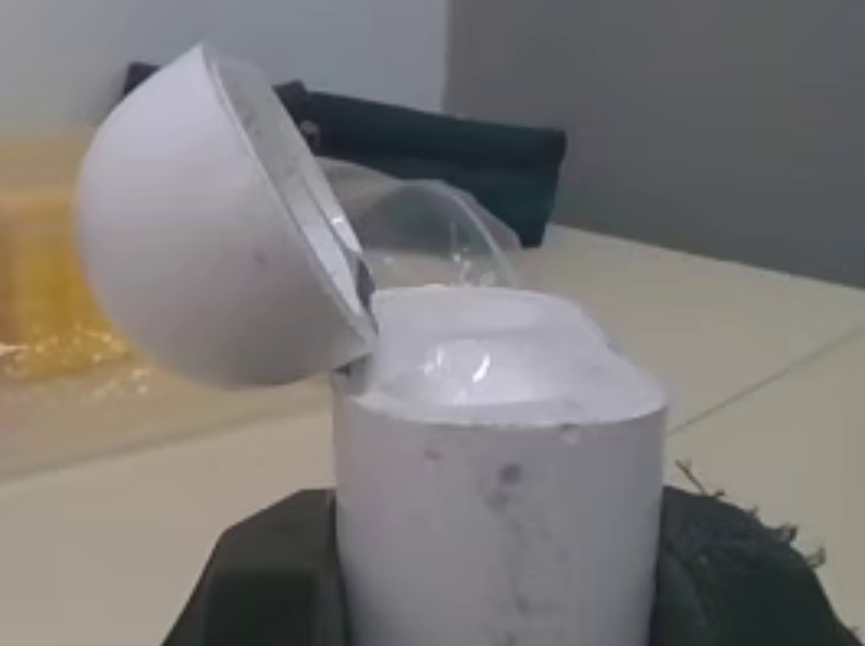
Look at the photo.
Judging by the image, how wide do you think the lid located at (223, 262) is? Close to 16mm.
Find the distance between the lid located at (223, 262) and the camera. I'd say 74mm.
